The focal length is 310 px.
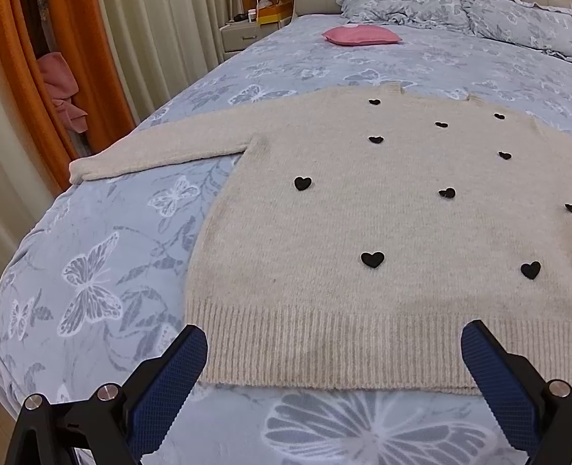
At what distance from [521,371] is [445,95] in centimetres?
60.6

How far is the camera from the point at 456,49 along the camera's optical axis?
2.640 ft

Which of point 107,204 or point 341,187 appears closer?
point 341,187

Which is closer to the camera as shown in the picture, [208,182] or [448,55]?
[208,182]

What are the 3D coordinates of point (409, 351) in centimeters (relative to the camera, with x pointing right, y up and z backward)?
(8.7, -8.7, -20.2)

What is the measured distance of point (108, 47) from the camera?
3.190ft

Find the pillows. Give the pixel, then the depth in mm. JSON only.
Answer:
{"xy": [455, 7], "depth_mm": 1016}

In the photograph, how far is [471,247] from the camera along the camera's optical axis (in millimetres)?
253

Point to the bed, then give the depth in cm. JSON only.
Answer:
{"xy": [384, 452], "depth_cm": 16.1}

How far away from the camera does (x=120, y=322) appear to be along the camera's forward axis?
267mm

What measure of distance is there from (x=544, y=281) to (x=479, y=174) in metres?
0.167

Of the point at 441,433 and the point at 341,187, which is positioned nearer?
the point at 441,433

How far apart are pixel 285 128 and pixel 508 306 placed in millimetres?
378

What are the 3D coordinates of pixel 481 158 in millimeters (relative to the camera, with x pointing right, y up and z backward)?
(256, 100, -347)

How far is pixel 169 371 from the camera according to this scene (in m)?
0.083

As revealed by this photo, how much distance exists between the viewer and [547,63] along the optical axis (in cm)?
76.8

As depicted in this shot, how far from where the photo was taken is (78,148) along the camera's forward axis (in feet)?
3.407

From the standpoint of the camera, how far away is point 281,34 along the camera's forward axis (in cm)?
109.6

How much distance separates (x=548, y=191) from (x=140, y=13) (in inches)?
63.17
